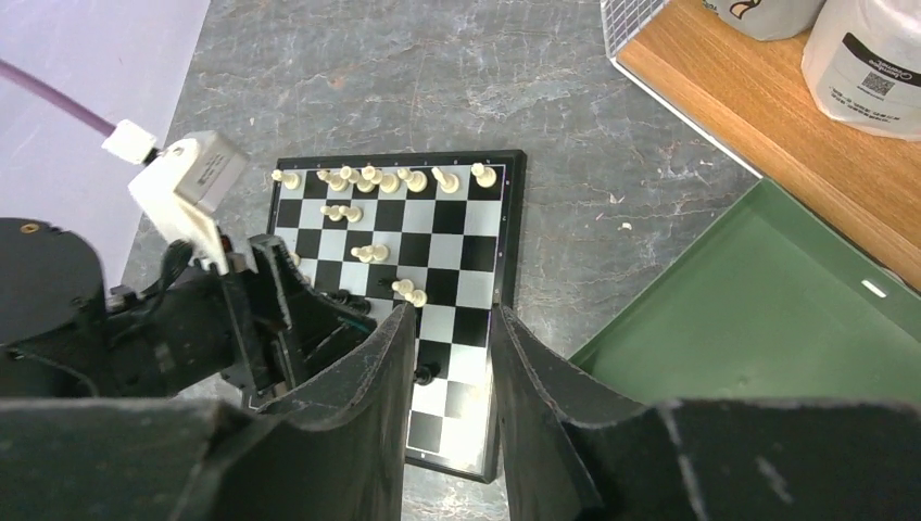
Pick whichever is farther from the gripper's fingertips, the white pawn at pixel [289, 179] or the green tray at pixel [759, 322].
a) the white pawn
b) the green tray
a
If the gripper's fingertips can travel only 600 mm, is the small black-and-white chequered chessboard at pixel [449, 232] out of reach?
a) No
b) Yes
a
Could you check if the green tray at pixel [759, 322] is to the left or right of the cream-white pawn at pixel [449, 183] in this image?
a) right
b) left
a
